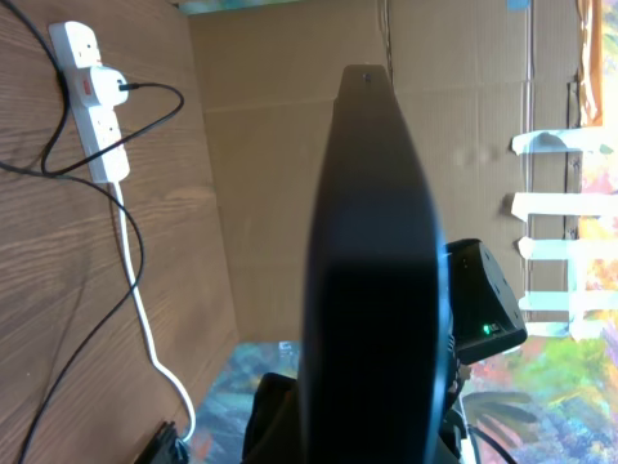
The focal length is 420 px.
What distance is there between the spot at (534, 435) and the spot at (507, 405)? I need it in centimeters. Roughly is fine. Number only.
12

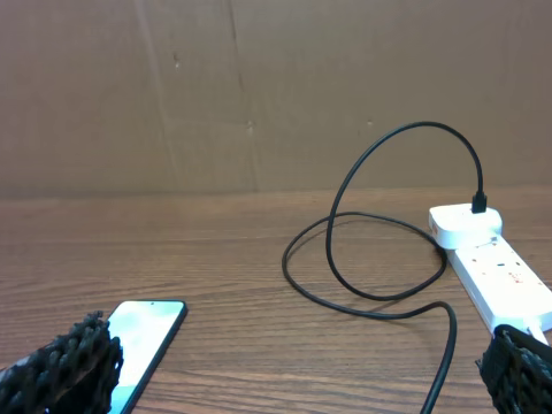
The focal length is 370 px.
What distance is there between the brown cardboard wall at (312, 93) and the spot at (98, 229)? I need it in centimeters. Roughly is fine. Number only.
39

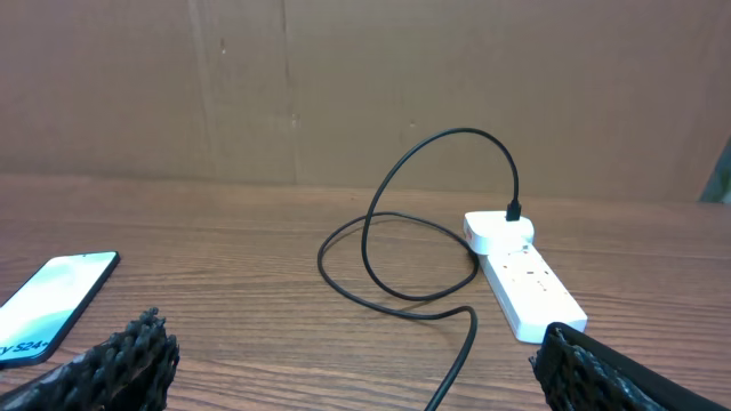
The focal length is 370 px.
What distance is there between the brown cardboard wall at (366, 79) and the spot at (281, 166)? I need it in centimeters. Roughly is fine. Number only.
20

